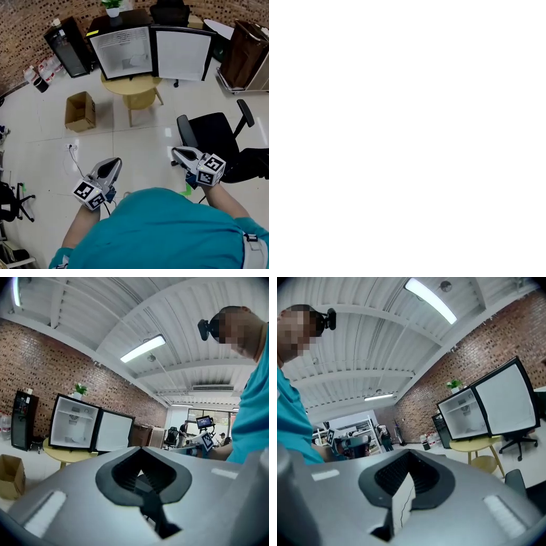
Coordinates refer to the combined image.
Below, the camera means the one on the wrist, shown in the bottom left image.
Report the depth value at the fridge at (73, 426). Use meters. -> 0.8 meters
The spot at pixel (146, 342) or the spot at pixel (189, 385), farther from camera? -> the spot at pixel (189, 385)
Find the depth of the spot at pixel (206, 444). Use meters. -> 0.2 meters
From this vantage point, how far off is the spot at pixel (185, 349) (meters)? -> 1.4 meters
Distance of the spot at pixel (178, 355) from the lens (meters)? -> 1.6 meters
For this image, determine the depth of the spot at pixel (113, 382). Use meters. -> 2.6 meters
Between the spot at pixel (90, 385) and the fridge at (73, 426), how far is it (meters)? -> 1.7 meters
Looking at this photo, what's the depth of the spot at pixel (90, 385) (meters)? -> 2.1 meters
